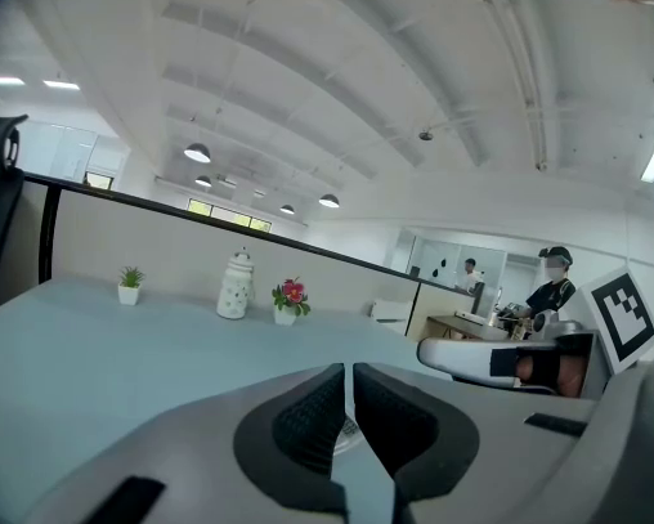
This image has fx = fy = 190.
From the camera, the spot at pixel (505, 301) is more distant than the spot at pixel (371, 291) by 2.91 metres.
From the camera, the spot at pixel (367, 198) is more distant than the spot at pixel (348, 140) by 1.29 metres.
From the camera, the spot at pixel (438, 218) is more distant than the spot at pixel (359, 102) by 0.77 metres.
